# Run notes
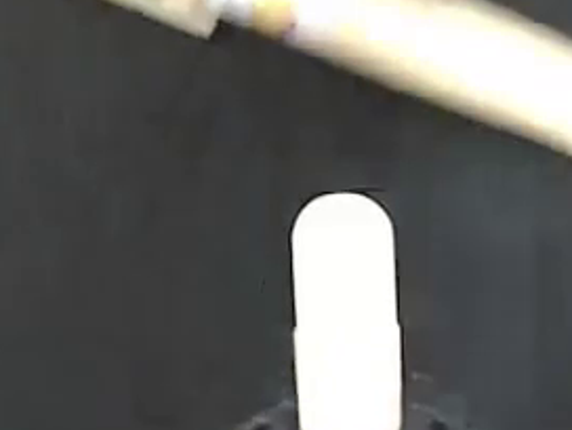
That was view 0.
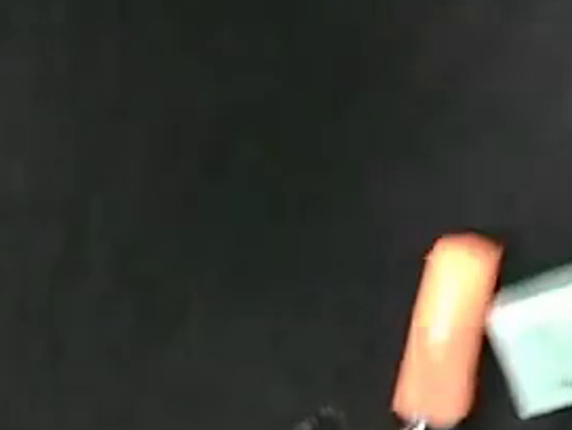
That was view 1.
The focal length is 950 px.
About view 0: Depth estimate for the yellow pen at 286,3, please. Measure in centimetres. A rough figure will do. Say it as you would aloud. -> seventeen centimetres
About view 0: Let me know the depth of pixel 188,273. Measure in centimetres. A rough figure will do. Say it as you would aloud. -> eighteen centimetres
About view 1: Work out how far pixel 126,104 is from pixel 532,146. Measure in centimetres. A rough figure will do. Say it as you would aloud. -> six centimetres
